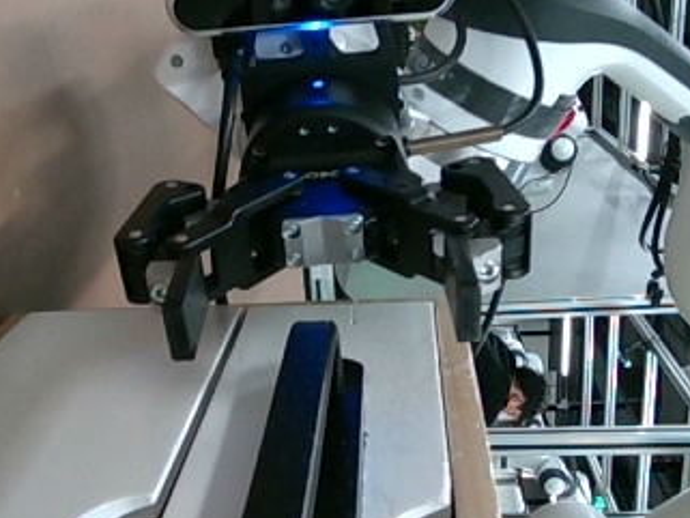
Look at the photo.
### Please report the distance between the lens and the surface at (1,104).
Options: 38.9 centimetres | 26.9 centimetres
38.9 centimetres

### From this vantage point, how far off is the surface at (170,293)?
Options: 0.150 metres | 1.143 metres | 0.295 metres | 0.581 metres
0.295 metres

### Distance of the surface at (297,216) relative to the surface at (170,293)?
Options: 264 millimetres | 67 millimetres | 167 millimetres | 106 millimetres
67 millimetres

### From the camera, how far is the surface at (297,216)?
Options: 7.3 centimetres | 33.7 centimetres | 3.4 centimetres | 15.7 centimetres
33.7 centimetres

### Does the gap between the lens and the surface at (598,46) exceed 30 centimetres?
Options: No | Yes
Yes

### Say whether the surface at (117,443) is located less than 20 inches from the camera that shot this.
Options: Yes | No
Yes

